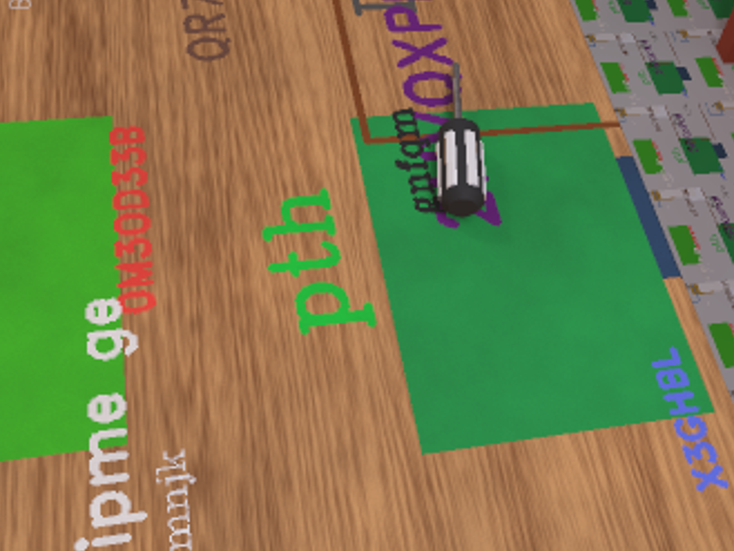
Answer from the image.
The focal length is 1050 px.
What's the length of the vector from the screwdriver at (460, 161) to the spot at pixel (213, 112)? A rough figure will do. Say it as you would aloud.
one hundred six millimetres
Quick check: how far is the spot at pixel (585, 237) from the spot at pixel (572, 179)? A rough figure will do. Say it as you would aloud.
thirty millimetres
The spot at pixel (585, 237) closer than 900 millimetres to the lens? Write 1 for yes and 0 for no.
1
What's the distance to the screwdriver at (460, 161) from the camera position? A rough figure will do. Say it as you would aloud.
four hundred ten millimetres
